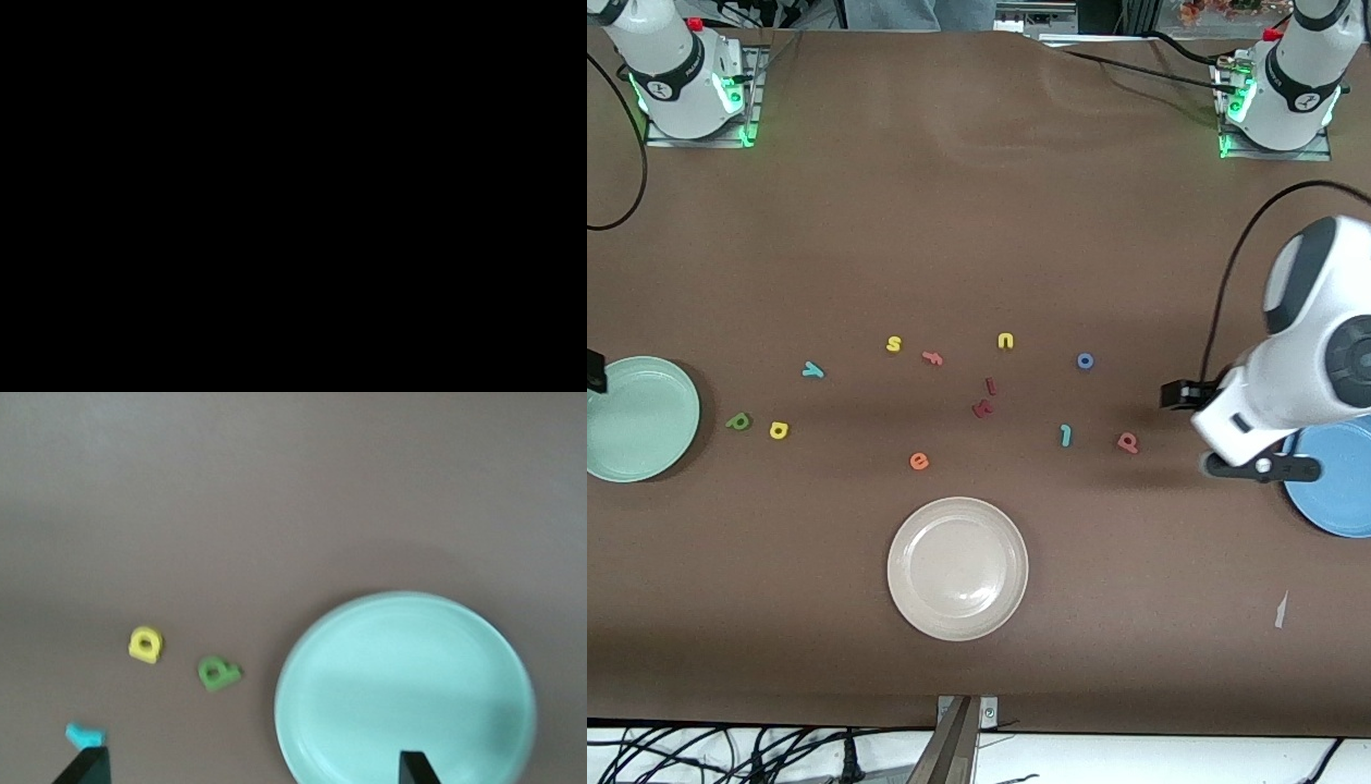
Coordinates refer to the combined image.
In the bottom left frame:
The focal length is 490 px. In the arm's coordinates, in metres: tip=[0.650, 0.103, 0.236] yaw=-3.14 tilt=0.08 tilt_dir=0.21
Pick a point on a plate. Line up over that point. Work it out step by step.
Plate: at (405, 709)
Spot straight below the gripper: (297, 617)
Error right in the image: about 0.088 m
Error up in the image: about -0.078 m
Image right, in the arm's axes = (cos(yaw), sin(yaw)) = (cos(-3.14), sin(-3.14)) = (-1.000, -0.002)
Image up, in the arm's axes = (-sin(yaw), cos(yaw)) = (0.002, -1.000)
Move = error right * image right + error up * image up = 0.088 * (-1.000, -0.002) + (-0.078) * (0.002, -1.000) = (-0.088, 0.078) m
New position = tip + move = (0.650, 0.103) + (-0.088, 0.078) = (0.562, 0.181) m
Distance to move = sqrt((-0.088)^2 + 0.078^2) = 0.118 m
Lined up before the move (within 0.02 m)? 0.118 >= 0.02, so no
